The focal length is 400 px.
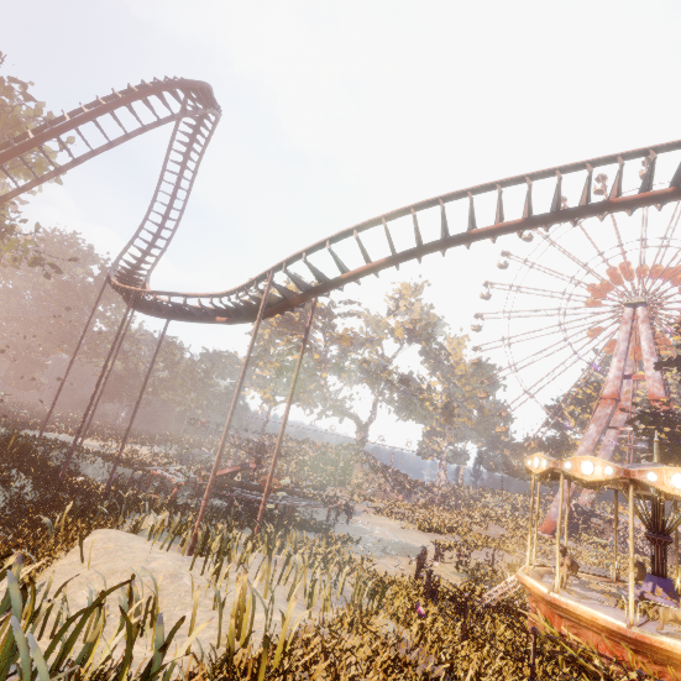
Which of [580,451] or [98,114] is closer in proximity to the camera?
[98,114]

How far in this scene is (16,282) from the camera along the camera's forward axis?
81.8m

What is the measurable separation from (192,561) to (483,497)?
70.2m

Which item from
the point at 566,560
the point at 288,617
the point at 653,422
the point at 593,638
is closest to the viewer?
the point at 288,617

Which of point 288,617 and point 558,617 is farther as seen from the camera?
point 558,617

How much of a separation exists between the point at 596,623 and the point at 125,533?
13.0 m

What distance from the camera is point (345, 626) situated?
772 centimetres

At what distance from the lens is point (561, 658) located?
9815 millimetres

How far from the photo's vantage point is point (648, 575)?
11702mm

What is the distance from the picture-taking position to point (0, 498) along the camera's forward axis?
551 inches

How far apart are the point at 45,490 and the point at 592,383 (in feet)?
204

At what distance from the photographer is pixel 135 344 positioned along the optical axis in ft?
233

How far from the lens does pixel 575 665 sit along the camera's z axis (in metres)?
9.64

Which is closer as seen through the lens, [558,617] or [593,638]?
[593,638]

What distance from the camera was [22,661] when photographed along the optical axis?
101 inches

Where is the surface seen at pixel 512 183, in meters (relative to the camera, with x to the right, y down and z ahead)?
(5.46, -4.96, 12.17)

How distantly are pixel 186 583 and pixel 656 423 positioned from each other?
3226 cm

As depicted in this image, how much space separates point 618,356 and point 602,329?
691cm

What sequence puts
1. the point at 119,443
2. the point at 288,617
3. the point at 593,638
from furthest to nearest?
the point at 119,443, the point at 593,638, the point at 288,617

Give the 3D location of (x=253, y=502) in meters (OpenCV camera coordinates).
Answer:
(-5.01, 9.51, 23.66)

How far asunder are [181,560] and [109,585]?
1.66 meters

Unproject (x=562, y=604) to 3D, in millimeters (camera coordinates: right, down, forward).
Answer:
(5925, 7016, 10265)

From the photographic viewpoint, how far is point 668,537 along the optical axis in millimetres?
11694
